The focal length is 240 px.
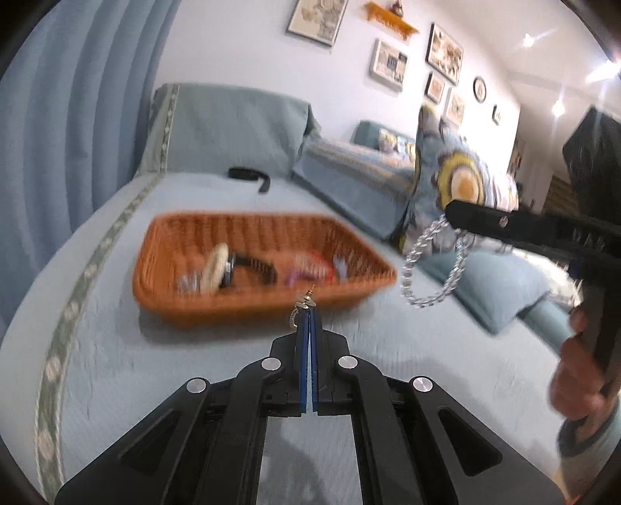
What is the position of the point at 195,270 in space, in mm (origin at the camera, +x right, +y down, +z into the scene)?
(-149, 18, 284)

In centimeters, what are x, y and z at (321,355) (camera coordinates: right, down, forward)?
(0.5, 3.7, 8.5)

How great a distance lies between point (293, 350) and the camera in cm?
9.0

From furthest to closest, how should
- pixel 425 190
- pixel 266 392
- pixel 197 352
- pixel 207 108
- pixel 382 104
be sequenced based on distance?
pixel 382 104 > pixel 207 108 > pixel 425 190 > pixel 197 352 > pixel 266 392

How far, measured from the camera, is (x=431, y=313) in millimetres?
347

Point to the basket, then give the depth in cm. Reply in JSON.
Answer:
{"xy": [248, 307], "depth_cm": 19.0}

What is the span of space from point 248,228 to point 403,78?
1713 millimetres

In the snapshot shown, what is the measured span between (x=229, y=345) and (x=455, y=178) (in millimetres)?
552

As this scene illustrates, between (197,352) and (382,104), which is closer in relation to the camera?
(197,352)

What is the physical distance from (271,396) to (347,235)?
0.316 m

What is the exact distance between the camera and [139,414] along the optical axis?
0.395 ft

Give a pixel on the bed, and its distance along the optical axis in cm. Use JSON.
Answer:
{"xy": [117, 350], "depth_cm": 16.1}

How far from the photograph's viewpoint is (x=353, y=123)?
136.3 centimetres

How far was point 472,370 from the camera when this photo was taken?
9.38 inches

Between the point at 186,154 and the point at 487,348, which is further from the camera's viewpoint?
the point at 186,154

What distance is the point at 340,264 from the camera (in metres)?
0.352

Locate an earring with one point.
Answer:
(304, 303)

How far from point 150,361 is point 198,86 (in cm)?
118.0

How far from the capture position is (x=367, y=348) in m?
0.250

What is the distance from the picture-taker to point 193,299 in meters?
0.172
